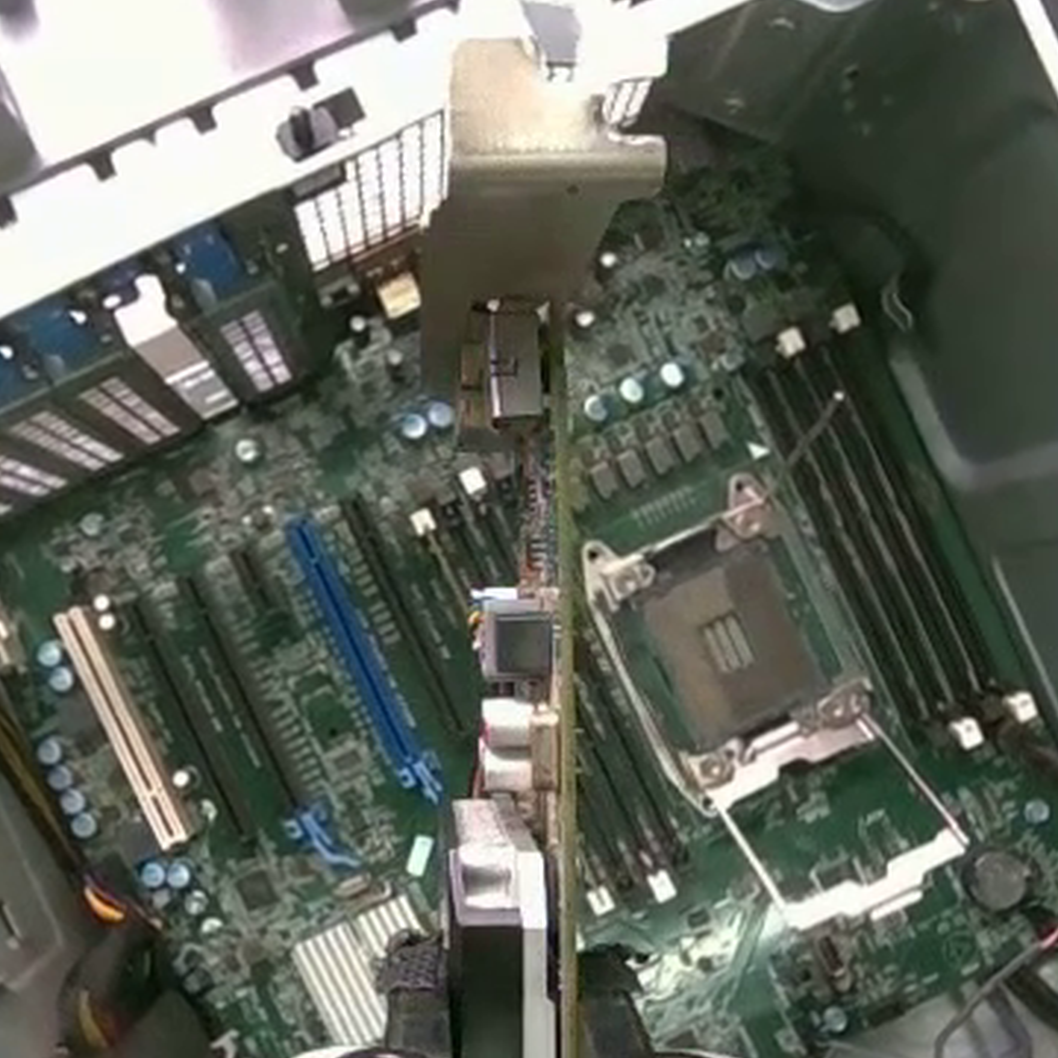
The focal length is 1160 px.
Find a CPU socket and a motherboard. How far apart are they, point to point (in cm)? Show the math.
CPU socket: at (742, 680), depth ~ 39.7 cm
Motherboard: at (245, 683), depth ~ 39.5 cm
Gap in the image plane ~ 17.0 cm
Depth gap = 39.7 - 39.5 = 0.2 cm
Straight-line distance = sqrt(gap in the image plane**2 + depth gap**2) = sqrt(17.0**2 + 0.2**2) = 17.0 cm
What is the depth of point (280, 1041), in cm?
39.6
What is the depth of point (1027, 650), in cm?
39.3
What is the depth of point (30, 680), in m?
0.394
